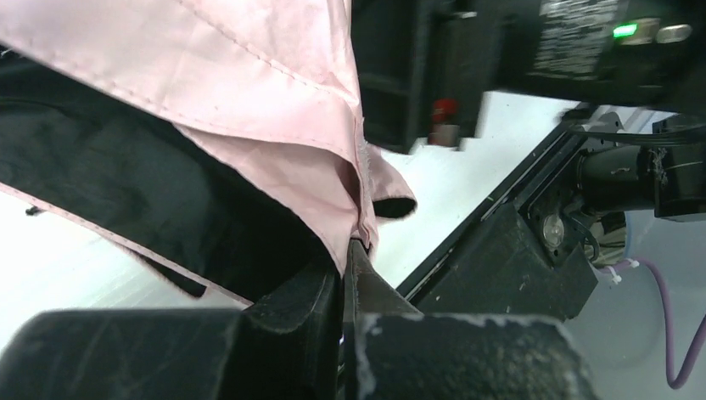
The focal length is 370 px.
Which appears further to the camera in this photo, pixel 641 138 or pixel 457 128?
pixel 641 138

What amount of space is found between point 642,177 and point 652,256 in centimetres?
18.6

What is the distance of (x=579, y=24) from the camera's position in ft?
0.38

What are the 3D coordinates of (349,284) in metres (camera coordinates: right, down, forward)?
(-0.001, 0.022, 0.097)

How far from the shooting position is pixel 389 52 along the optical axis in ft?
0.47

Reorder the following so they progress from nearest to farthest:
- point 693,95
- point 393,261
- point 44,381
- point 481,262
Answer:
point 44,381
point 693,95
point 393,261
point 481,262

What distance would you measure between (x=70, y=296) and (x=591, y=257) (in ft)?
1.40

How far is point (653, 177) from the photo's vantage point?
29.6 centimetres

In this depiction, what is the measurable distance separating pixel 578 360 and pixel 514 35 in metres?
0.12

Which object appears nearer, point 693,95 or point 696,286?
point 693,95

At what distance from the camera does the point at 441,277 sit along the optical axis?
284 millimetres

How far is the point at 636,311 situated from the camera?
402 mm

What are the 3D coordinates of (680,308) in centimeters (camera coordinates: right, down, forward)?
(41.0, 13.6, 44.7)

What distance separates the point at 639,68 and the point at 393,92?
0.270 ft

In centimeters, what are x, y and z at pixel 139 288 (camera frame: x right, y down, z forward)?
(-11.1, 4.6, 19.2)

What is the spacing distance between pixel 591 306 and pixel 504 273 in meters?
0.13

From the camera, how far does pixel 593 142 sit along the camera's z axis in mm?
378

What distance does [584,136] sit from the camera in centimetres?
37.7

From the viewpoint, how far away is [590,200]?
13.74 inches

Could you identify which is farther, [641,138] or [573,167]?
[573,167]

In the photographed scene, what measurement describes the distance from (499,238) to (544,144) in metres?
0.11

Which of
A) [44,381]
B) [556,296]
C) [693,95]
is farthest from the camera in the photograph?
[556,296]

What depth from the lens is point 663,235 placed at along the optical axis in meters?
0.44
